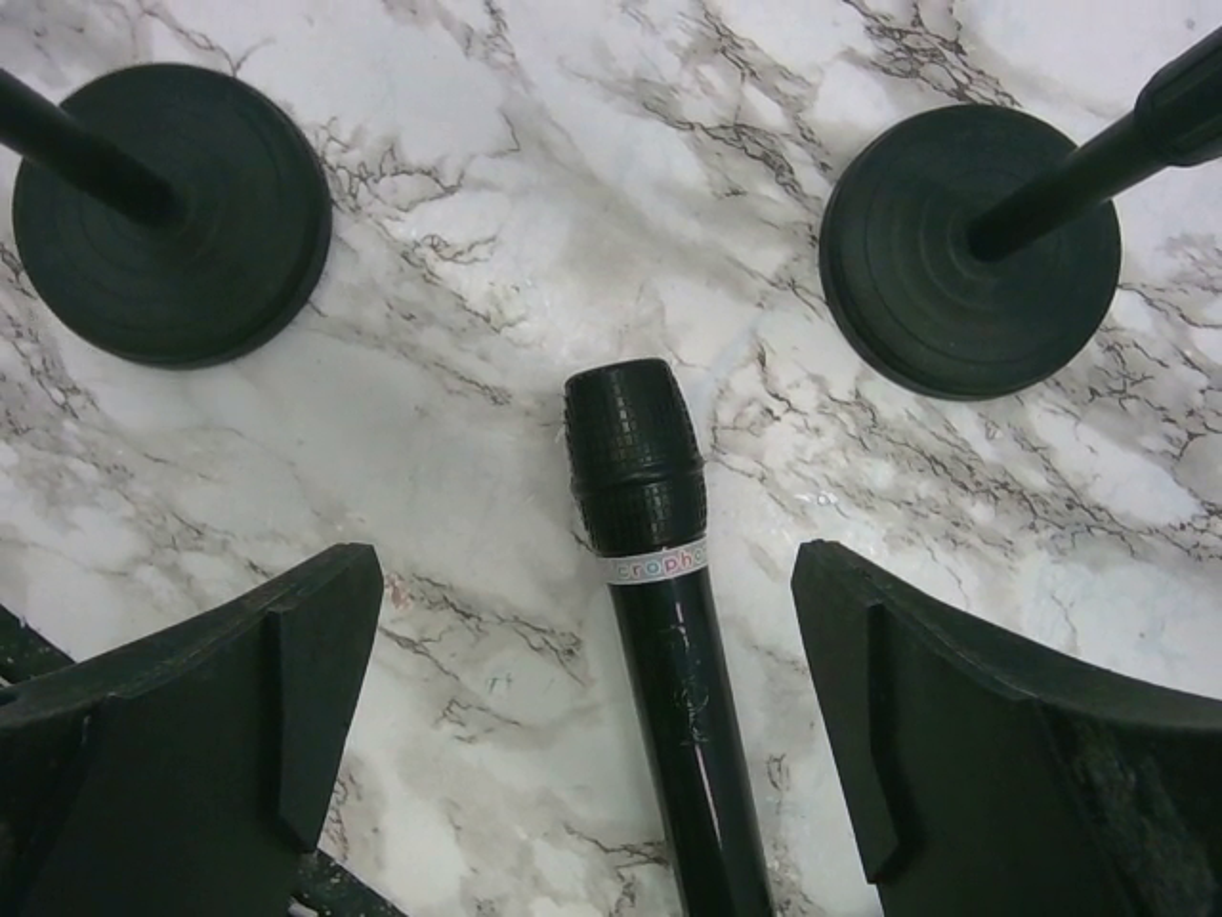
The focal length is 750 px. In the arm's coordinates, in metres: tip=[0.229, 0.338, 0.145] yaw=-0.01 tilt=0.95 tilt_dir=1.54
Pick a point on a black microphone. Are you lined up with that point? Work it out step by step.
Black microphone: at (638, 478)
Going straight down, the gripper lands at: (590, 547)
Error right in the image ≈ 0.016 m
Error up in the image ≈ 0.021 m
Image right, in the arm's axes = (cos(yaw), sin(yaw)) = (cos(-0.01), sin(-0.01)) = (1.000, -0.010)
Image up, in the arm's axes = (-sin(yaw), cos(yaw)) = (0.010, 1.000)
Move = error right × image right + error up × image up = 0.016 × (1.000, -0.010) + 0.021 × (0.010, 1.000) = (0.016, 0.021) m
Target = tip + move = (0.229, 0.338) + (0.016, 0.021) = (0.245, 0.359) m
Length of the move = √(0.016² + 0.021²) = 0.026 m
Lined up (within 0.02 m)? 0.026 ≥ 0.02, so no
